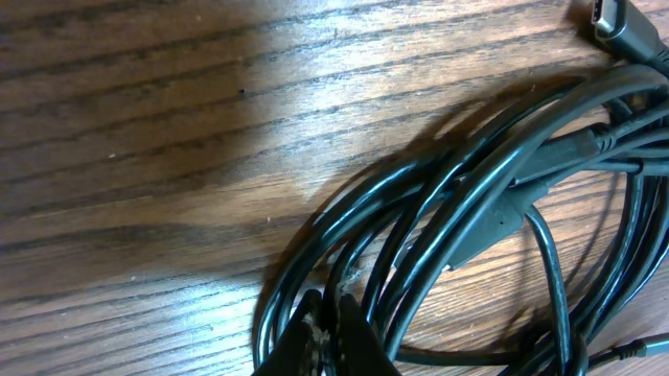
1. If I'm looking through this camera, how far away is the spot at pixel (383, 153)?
about 3.6 inches
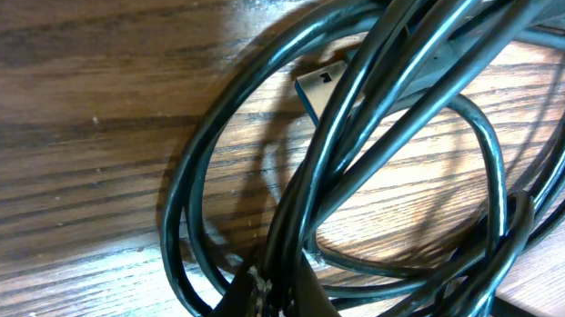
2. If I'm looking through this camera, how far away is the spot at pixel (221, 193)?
about 3.1 inches
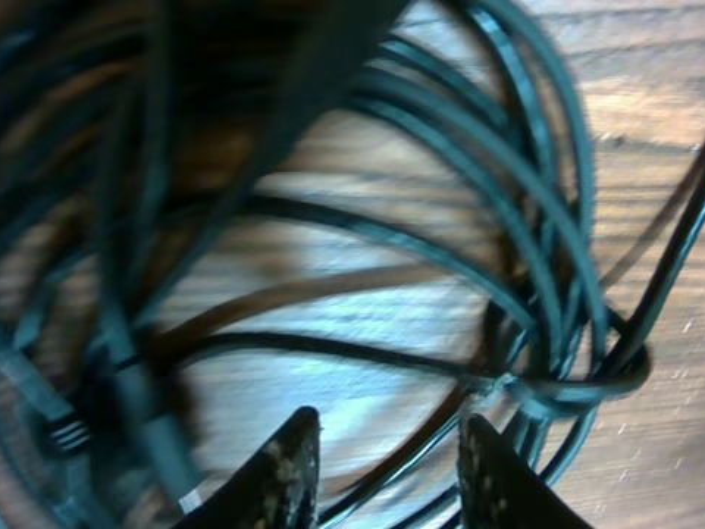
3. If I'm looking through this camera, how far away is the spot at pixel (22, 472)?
about 5.0 inches
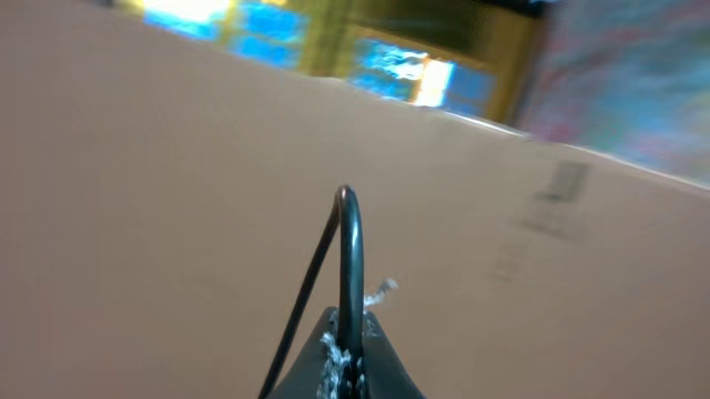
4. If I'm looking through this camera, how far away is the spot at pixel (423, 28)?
about 114.3 inches
